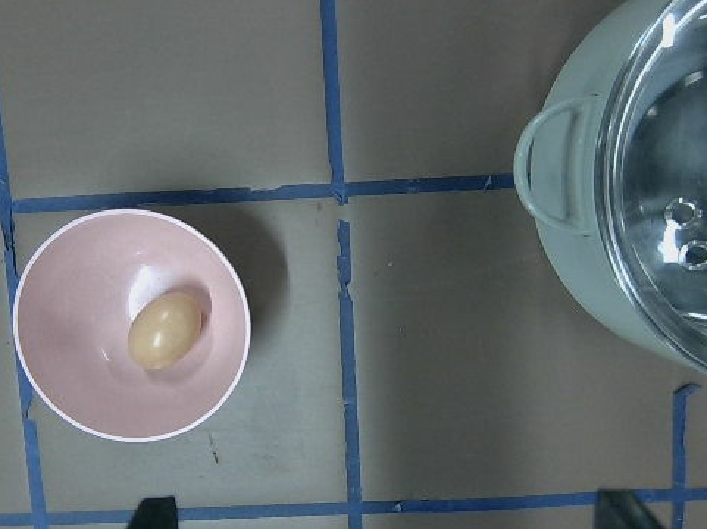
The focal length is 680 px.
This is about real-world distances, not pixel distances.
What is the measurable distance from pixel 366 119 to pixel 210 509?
31.2 centimetres

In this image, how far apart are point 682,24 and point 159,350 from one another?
1.186 ft

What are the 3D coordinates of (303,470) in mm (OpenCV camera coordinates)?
(-38, 155, 509)

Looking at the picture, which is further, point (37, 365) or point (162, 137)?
point (162, 137)

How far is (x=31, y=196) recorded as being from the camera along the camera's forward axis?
1.574ft

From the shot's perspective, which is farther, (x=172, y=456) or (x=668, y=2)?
(x=172, y=456)

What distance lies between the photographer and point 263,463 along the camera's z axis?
0.51 metres

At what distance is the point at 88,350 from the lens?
47.3 cm

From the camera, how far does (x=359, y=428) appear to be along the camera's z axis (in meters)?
0.51

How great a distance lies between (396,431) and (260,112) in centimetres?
25.1

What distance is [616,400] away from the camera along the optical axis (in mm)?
503

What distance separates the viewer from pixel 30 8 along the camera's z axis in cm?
46.2

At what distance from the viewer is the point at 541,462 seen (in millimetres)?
509

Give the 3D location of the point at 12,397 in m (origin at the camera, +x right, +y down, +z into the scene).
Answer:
(-0.255, 0.099, 0.500)

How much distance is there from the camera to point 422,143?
47.7 cm

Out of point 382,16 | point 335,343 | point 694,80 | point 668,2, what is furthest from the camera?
point 335,343

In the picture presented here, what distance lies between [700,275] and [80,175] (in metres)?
0.42

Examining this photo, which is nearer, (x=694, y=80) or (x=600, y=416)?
(x=694, y=80)

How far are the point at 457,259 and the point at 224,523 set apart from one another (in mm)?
267

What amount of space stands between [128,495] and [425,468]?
226 mm

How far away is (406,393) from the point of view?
0.50 metres

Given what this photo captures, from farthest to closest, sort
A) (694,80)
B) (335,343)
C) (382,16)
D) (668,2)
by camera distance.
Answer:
(335,343)
(382,16)
(694,80)
(668,2)

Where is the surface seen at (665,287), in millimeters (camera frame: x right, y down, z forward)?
(196, 14, 435)
